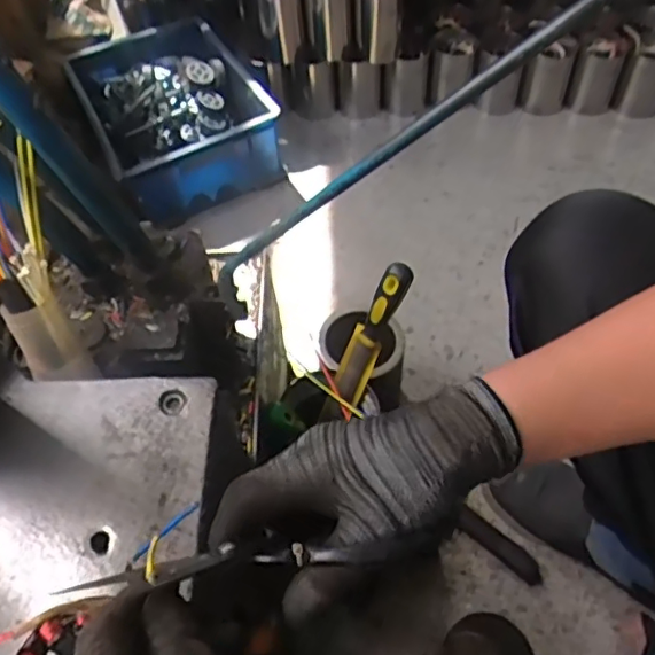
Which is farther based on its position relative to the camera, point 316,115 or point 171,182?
point 316,115

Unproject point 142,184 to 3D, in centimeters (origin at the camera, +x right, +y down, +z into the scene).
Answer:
(-30.0, -23.3, 105.4)

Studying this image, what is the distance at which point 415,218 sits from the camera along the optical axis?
1.131 m

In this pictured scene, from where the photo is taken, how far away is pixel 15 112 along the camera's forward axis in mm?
441

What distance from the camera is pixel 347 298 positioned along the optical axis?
3.475ft

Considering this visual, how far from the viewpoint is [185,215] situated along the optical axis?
45.01 inches

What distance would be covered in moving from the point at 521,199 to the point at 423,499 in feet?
3.058

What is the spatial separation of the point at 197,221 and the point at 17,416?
747 millimetres

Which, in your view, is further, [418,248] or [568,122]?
[568,122]

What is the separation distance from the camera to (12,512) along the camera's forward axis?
0.431m

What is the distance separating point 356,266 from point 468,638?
571mm

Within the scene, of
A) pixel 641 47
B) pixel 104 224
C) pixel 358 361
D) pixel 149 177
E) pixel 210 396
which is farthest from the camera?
pixel 641 47

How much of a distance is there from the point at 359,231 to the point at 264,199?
0.209 m

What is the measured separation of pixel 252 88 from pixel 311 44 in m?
0.148

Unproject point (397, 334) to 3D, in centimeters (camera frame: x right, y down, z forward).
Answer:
(8.9, 0.8, 83.1)

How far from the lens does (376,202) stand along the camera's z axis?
1.115 metres

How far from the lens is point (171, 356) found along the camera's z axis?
601 mm

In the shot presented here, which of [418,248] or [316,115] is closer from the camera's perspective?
[418,248]

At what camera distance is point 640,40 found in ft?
4.035

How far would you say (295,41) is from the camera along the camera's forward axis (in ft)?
3.863

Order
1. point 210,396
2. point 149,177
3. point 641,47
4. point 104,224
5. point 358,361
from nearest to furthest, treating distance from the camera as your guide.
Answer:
point 210,396, point 104,224, point 358,361, point 149,177, point 641,47

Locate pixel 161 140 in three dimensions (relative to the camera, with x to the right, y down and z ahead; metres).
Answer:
(-0.303, -0.341, 1.178)

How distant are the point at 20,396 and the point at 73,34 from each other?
3.207 ft
